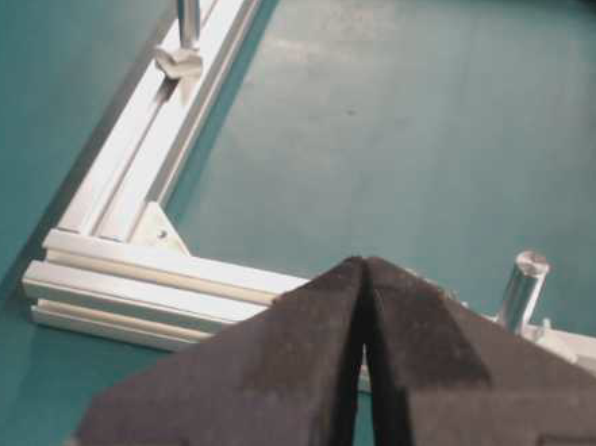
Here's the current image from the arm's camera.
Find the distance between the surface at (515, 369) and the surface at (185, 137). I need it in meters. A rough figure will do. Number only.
0.36
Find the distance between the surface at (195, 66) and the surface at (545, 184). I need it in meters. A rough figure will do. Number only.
0.19
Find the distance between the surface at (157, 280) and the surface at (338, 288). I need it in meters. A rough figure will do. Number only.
0.24
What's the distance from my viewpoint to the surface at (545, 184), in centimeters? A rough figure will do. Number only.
45
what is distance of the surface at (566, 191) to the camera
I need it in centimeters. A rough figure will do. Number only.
44
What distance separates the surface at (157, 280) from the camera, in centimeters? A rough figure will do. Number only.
36
